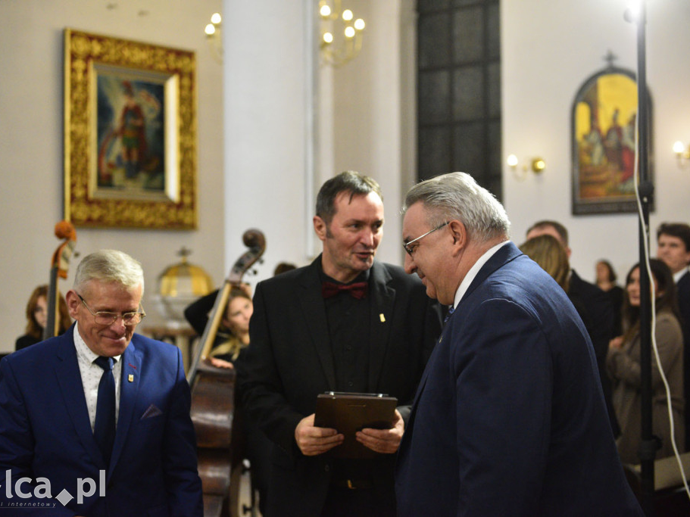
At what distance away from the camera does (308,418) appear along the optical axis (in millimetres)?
2481

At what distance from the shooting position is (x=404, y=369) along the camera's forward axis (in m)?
2.69

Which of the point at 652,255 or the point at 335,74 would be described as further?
the point at 335,74

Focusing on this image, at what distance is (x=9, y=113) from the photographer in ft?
28.6

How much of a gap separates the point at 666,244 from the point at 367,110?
19.4 feet

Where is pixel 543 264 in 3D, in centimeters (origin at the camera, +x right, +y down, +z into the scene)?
(98, 3, 399)

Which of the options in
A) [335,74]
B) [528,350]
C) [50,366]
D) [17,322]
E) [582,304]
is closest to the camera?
[528,350]

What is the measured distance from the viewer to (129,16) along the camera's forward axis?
9.72 meters

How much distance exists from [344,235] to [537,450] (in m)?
1.12

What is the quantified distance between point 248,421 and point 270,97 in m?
3.26

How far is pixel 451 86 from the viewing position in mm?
10955

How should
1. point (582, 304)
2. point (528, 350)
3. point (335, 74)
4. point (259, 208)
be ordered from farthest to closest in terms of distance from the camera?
1. point (335, 74)
2. point (259, 208)
3. point (582, 304)
4. point (528, 350)

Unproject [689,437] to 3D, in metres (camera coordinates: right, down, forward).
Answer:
(1.99, 1.04, 4.67)

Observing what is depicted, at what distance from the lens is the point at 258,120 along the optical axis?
6621 mm

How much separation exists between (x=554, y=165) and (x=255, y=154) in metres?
4.67

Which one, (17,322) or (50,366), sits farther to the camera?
(17,322)

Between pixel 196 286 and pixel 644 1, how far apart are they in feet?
22.9

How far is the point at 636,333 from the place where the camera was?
15.5ft

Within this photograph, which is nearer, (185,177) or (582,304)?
(582,304)

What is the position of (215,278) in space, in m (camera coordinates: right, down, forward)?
(-1.69, 0.27, 10.50)

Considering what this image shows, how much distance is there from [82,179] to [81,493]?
24.5ft

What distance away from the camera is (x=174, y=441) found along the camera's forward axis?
8.16 ft

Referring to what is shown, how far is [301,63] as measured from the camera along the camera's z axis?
22.4ft
